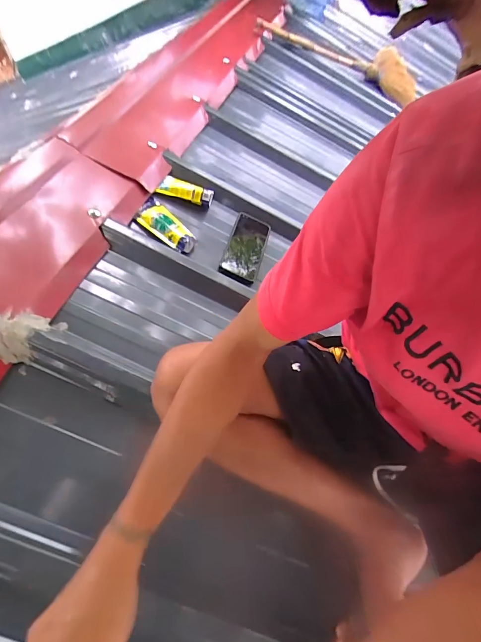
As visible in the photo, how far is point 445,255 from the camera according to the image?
226 mm

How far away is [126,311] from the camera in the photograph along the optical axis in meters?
0.585

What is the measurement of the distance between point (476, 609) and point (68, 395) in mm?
503

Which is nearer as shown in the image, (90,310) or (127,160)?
(90,310)

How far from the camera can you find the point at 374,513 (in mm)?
483

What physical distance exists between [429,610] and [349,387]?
0.293 meters

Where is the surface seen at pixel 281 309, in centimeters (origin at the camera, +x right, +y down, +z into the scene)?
(3.9, -1.0, 32.1)

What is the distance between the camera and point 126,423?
19.42 inches

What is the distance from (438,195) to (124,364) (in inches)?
17.93

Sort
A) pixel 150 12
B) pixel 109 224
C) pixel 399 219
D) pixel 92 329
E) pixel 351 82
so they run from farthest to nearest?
pixel 150 12, pixel 351 82, pixel 109 224, pixel 92 329, pixel 399 219

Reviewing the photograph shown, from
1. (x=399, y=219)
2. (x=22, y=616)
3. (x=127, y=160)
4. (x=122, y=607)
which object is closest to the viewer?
(x=399, y=219)

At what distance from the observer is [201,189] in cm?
74.6

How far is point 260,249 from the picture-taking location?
0.753 meters

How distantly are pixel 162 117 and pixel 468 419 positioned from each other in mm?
930

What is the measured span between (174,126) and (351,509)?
954mm

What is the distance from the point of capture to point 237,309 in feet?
2.150

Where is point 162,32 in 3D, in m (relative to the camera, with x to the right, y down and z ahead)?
(-0.372, -1.378, 1.634)

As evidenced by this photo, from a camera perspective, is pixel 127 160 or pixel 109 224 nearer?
pixel 109 224

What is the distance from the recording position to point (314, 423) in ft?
1.814

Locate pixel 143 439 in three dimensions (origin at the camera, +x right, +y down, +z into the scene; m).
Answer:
(-0.139, 0.170, 0.491)

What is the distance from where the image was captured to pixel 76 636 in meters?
0.251

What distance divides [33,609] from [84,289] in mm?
417
